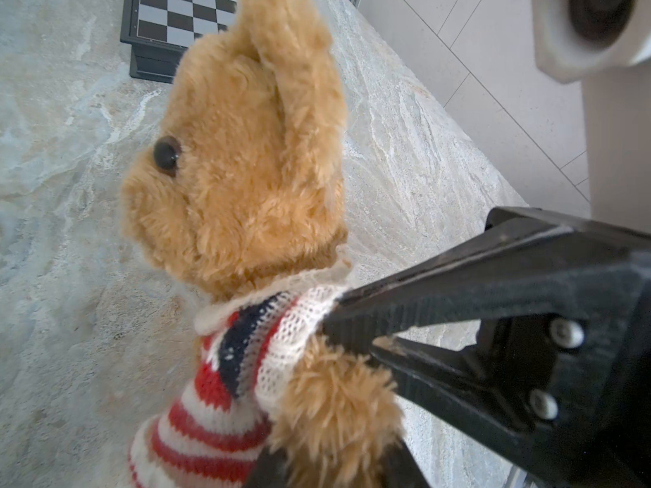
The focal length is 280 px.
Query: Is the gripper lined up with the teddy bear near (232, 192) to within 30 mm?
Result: nope
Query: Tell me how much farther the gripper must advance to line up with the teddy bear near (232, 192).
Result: 4.9 cm
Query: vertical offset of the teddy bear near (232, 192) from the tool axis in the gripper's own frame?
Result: 5.9 cm up
